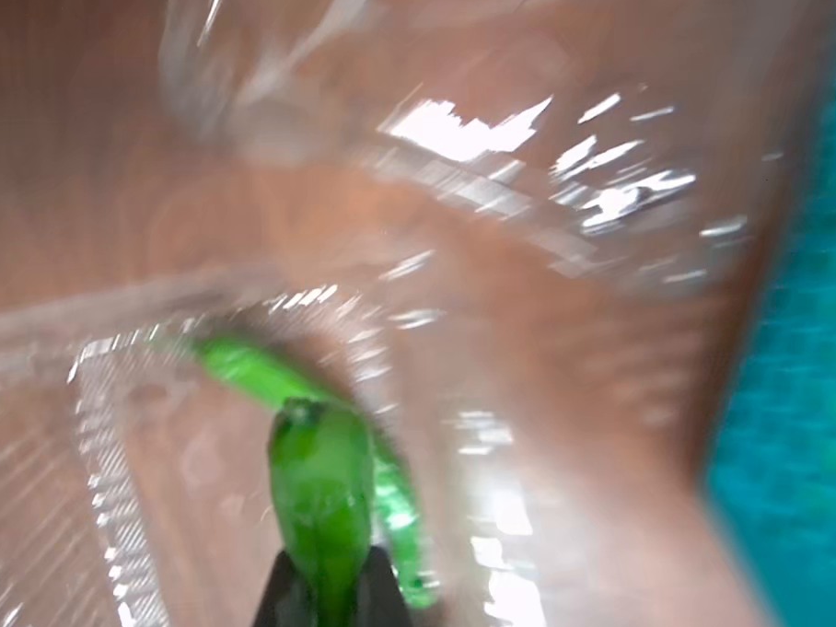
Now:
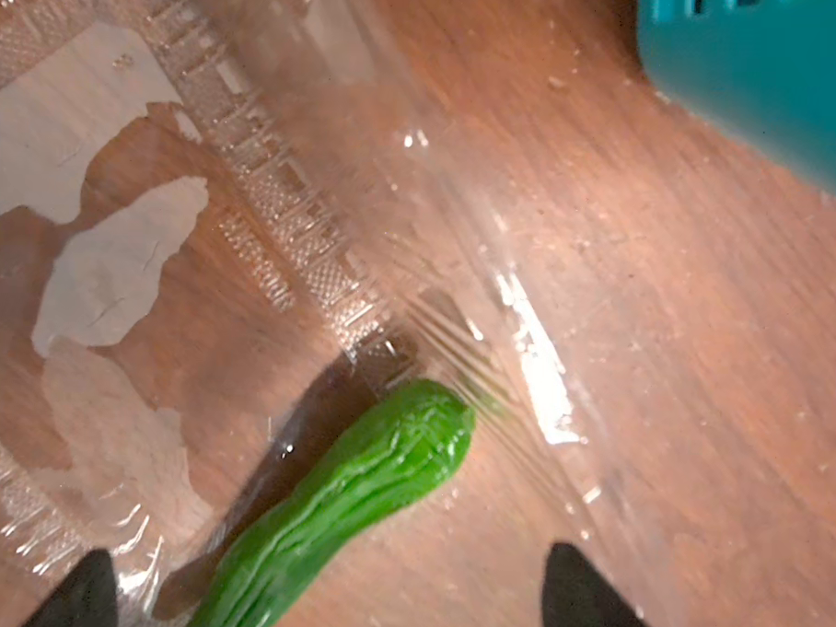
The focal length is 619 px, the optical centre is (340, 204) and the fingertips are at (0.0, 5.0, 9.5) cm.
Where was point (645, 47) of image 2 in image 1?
[705, 488]
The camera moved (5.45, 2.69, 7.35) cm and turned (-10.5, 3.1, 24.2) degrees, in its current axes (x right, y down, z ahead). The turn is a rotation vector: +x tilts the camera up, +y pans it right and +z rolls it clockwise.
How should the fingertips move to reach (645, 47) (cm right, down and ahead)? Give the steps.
Same point in image 1: (705, 488)
Lens distortion: small, but non-square pixels can throw off triangulation
Depth ≈ 13.2 cm
Right of the camera ≈ 6.5 cm
Down from the camera ≈ -3.1 cm
Offset = (right, down, depth) − fingertips = (6.5, -3.1, 13.2) − (0.0, 5.0, 9.5) = (6.5, -8.1, 3.7) cm
Between the fingers? no
